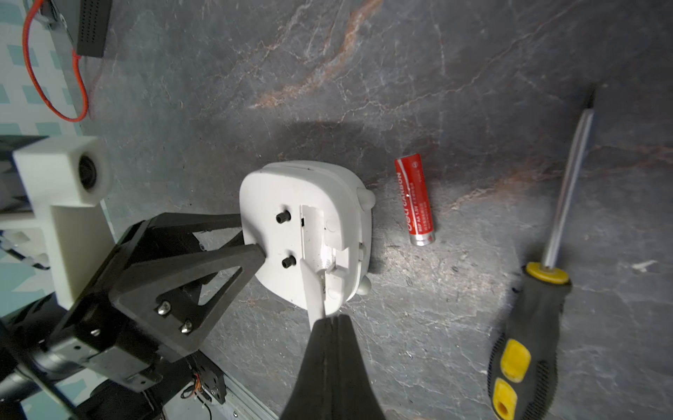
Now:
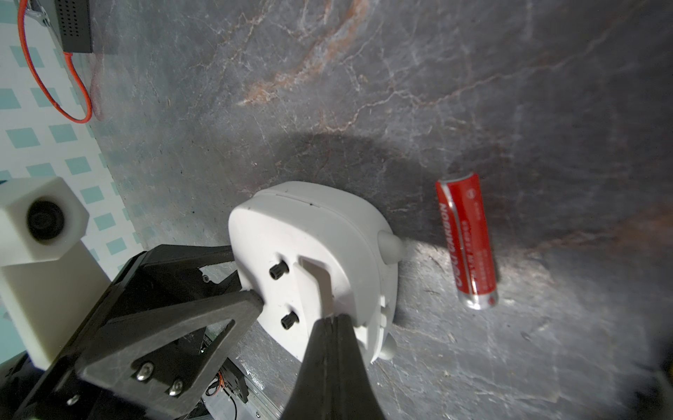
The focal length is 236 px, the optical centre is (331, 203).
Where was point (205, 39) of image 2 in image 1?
[226, 56]
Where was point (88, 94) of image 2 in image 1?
[86, 95]
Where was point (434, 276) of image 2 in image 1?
[395, 233]
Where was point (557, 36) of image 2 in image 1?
[457, 74]
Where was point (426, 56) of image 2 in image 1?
[388, 80]
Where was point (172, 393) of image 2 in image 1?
[184, 330]
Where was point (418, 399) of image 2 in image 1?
[386, 344]
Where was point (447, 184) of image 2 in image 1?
[401, 159]
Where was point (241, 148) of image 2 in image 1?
[248, 143]
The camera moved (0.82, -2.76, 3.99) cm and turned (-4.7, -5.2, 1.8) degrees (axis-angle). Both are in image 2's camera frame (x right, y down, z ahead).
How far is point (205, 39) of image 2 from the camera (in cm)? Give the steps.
Match in image 1: (226, 56)
Lens distortion: small, but non-square pixels can throw off triangulation
Estimated depth: about 15.0 cm
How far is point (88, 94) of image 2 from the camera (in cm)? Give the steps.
Match in image 1: (86, 95)
Lens distortion: small, but non-square pixels can throw off triangulation
Estimated depth: about 36.3 cm
